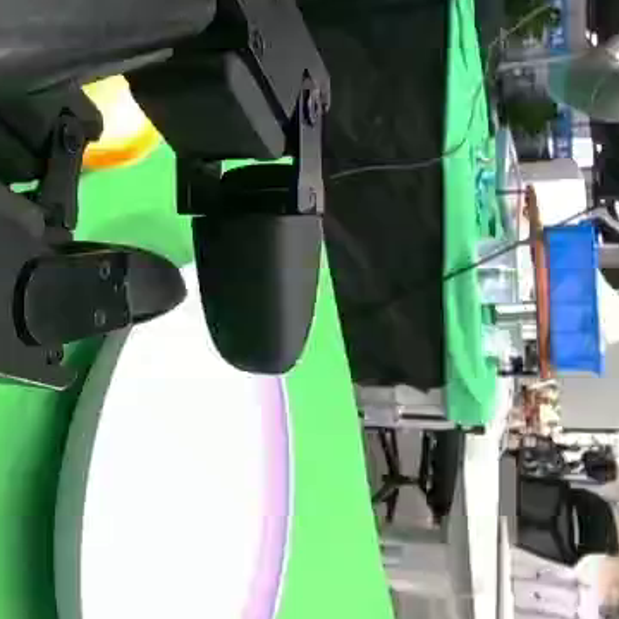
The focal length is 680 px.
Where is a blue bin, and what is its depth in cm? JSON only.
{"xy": [573, 248], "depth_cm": 108.1}
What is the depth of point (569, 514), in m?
3.267
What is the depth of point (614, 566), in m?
4.946
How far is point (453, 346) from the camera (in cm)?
101.1
